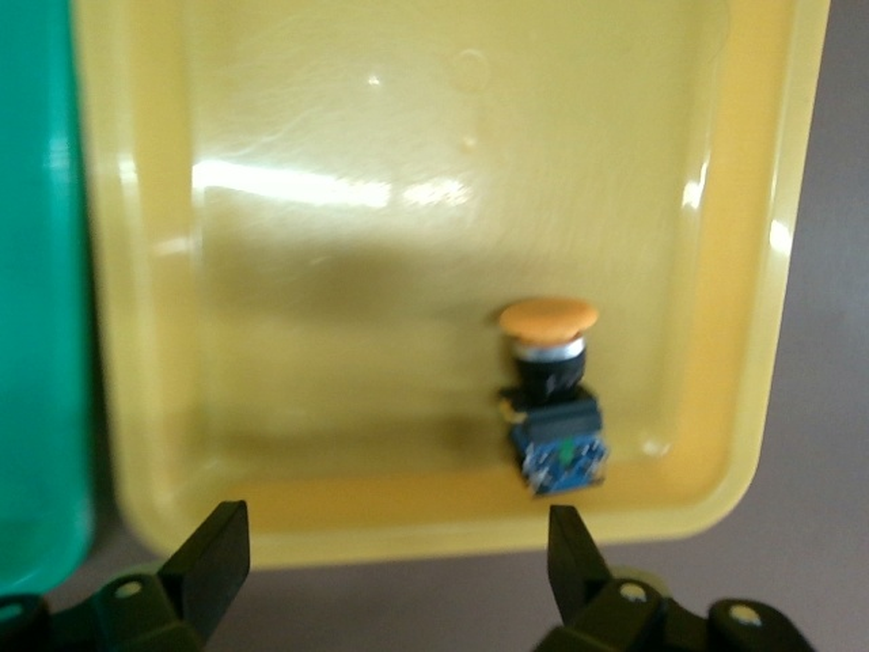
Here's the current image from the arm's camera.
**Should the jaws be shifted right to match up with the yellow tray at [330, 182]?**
Nope.

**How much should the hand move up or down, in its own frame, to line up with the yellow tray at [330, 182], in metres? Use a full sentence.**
In the end effector's frame, the vertical correction needed to align with the yellow tray at [330, 182] is 0.112 metres up.

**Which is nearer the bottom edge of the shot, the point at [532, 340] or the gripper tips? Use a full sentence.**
The gripper tips are closer to the bottom edge than the point at [532, 340].

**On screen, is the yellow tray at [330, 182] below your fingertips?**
Nope.

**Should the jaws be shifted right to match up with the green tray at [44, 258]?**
Nope.

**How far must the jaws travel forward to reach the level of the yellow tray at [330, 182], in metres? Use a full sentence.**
For the fingertips to be even with the yellow tray at [330, 182], the arm must advance 0.060 metres.

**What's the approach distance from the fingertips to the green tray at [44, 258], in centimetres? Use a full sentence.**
The forward distance from the fingertips along the tool axis to the green tray at [44, 258] is 4.1 centimetres.

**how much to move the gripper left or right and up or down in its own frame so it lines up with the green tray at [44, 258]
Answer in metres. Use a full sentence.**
To center the green tray at [44, 258] on the tool axis, the gripper moves 0.136 metres left and 0.082 metres up.

